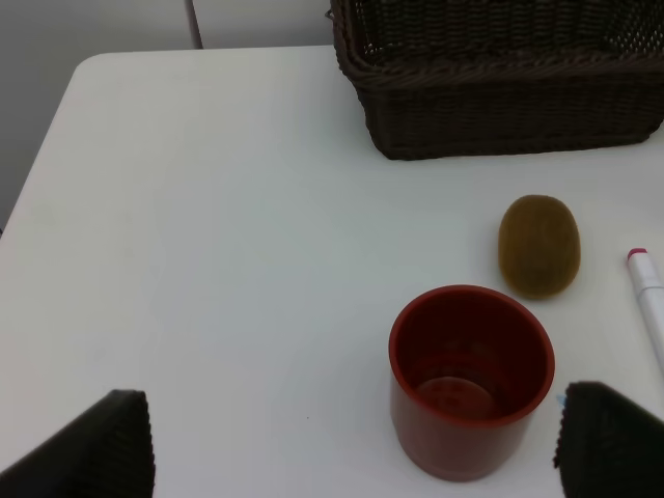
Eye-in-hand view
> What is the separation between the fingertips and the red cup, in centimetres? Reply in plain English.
The red cup sits 29.1 cm from the gripper's fingertips.
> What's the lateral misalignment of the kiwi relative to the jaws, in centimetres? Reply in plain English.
Laterally, the kiwi lies away from the gripper tips by 13.9 cm to the right.
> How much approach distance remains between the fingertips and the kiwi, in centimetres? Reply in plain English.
Along the gripper's pointing direction, the kiwi lies ahead of the fingertips by 30.3 cm.
